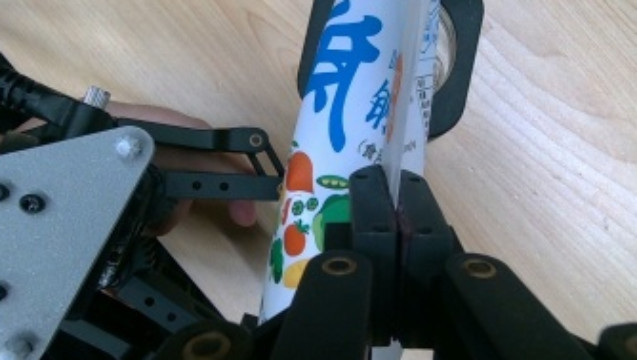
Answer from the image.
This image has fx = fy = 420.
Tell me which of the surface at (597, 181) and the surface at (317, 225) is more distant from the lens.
the surface at (597, 181)
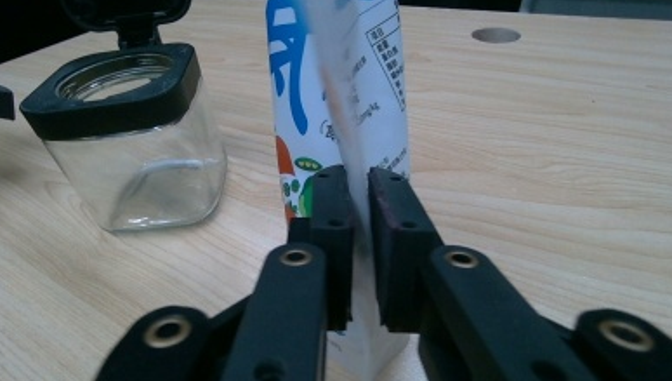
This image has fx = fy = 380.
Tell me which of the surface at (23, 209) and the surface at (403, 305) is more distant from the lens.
the surface at (23, 209)
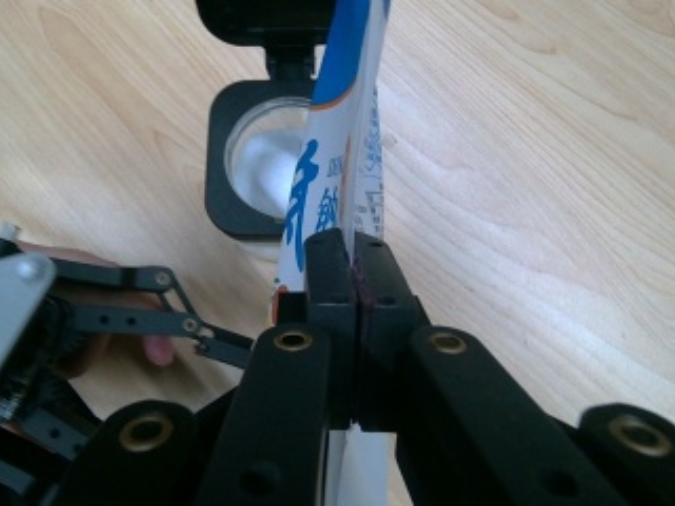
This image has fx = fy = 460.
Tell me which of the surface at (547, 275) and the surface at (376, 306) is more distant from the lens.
the surface at (547, 275)
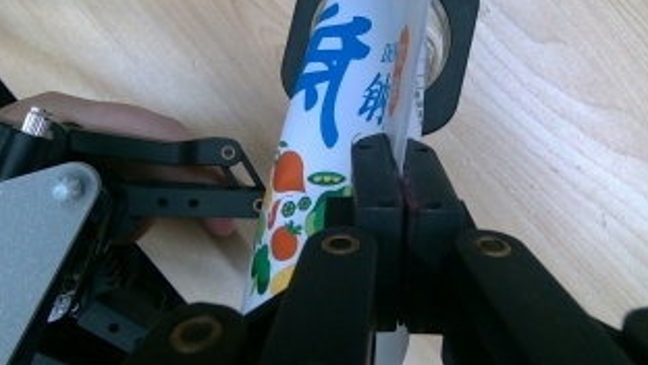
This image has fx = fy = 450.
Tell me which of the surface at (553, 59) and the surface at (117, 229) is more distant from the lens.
the surface at (553, 59)
